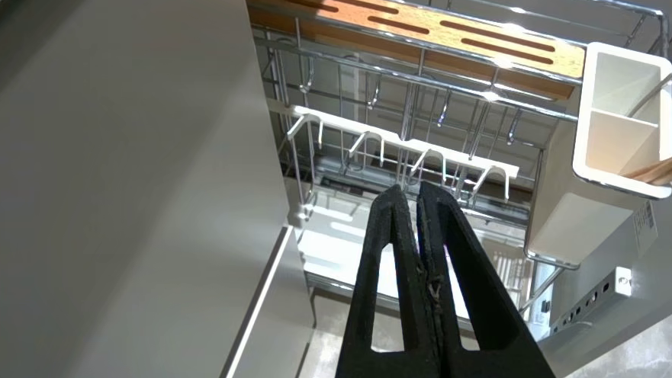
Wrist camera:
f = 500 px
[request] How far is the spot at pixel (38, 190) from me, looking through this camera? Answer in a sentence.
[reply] The estimated depth of the spot at pixel (38, 190) from the camera is 0.186 meters.
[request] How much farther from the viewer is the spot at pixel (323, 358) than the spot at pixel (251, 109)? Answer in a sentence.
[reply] Along the depth axis, the spot at pixel (323, 358) lies beyond the spot at pixel (251, 109) by 0.488 meters.
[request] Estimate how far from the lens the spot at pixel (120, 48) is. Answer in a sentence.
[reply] The estimated depth of the spot at pixel (120, 48) from the camera is 0.212 meters.
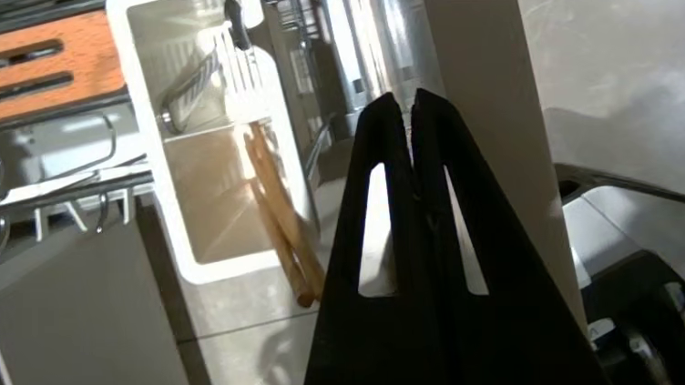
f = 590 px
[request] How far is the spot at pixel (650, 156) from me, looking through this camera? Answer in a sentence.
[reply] The estimated depth of the spot at pixel (650, 156) from the camera is 0.867 meters.
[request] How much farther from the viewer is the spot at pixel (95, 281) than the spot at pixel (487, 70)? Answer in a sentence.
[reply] Along the depth axis, the spot at pixel (95, 281) lies beyond the spot at pixel (487, 70) by 0.569 meters.
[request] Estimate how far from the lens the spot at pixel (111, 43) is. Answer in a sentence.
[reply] The estimated depth of the spot at pixel (111, 43) from the camera is 0.333 meters.
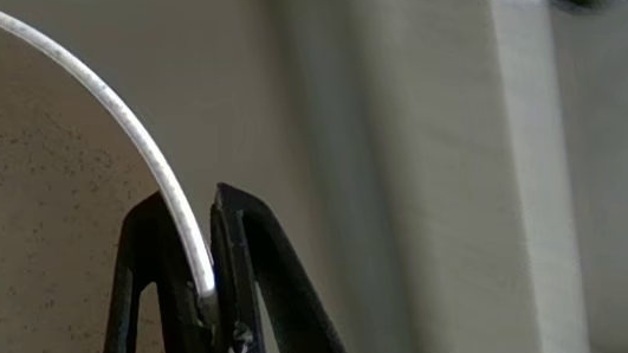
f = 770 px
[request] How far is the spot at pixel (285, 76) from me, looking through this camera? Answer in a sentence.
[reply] The estimated depth of the spot at pixel (285, 76) from the camera is 0.267 meters.
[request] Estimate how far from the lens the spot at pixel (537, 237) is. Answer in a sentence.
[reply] The estimated depth of the spot at pixel (537, 237) from the camera is 0.262 meters.
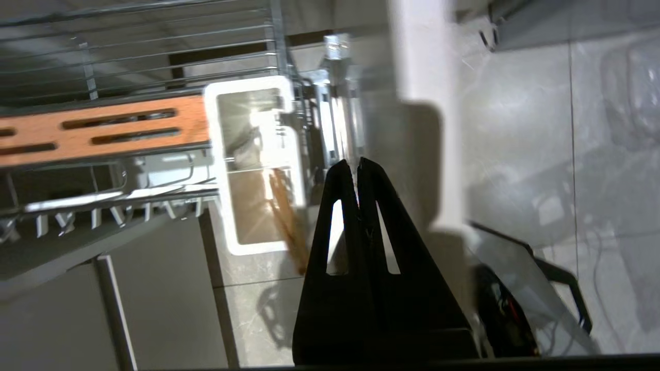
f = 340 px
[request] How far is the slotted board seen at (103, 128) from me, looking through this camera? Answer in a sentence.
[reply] The estimated depth of the slotted board seen at (103, 128) from the camera is 0.333 meters.
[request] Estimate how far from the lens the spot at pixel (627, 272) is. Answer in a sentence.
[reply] The estimated depth of the spot at pixel (627, 272) from the camera is 0.906 meters.
